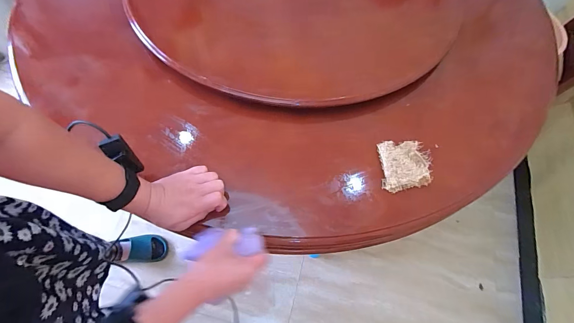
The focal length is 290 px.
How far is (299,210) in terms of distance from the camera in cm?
49.7

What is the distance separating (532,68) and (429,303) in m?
0.922

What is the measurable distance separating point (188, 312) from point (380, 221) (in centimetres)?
32.2

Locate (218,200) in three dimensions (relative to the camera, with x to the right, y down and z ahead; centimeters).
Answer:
(-11.0, 6.2, 46.1)

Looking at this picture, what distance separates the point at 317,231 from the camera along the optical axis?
48.1 centimetres

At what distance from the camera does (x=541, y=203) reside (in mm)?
1196

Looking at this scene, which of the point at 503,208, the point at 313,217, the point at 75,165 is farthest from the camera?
the point at 503,208

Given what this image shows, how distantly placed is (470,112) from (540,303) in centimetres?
101.0

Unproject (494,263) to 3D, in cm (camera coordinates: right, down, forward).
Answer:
(87.5, 42.8, 121.3)

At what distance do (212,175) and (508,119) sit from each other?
615 millimetres

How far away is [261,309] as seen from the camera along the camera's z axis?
113.6 centimetres

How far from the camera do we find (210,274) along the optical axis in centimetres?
39.9

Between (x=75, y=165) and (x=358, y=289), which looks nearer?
(x=75, y=165)

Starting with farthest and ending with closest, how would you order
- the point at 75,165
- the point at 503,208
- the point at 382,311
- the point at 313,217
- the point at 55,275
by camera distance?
the point at 503,208 → the point at 382,311 → the point at 55,275 → the point at 313,217 → the point at 75,165

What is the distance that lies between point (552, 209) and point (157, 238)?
5.239ft

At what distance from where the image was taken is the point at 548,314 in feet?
3.467

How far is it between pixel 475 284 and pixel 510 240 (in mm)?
293

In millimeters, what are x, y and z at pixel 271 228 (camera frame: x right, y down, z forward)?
(-26, 111, 479)

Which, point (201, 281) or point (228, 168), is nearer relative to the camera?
point (201, 281)

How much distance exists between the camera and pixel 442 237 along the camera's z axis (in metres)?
1.255

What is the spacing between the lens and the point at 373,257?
120.6 cm

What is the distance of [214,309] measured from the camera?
1128 millimetres

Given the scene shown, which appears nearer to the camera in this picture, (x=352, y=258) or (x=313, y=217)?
(x=313, y=217)
